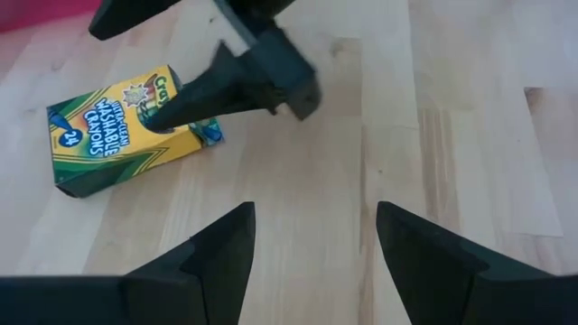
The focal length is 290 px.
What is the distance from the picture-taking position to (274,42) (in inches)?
5.56

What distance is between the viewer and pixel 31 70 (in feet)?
0.90

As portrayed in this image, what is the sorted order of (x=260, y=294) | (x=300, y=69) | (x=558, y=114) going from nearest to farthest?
(x=300, y=69) < (x=260, y=294) < (x=558, y=114)

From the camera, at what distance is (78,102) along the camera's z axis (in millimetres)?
224

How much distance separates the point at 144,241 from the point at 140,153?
62 millimetres

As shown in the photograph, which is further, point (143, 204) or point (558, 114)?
point (558, 114)

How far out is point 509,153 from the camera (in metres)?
0.23

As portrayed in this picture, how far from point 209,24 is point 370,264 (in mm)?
268

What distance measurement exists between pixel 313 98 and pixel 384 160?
9.7 cm

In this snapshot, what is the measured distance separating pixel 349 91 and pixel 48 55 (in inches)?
11.49

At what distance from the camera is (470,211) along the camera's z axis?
0.21 metres

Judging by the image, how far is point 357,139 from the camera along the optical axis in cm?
23.6

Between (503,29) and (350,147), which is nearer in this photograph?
(350,147)

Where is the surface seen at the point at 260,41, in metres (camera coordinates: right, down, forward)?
(-0.015, -0.060, 0.142)

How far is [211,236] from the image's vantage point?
0.08 m

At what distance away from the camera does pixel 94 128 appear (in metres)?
0.21

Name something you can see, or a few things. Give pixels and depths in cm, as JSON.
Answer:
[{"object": "crayon box", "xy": [127, 131], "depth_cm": 21.3}]

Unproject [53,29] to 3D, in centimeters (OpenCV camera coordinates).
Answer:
(-24.4, -13.9, 29.7)
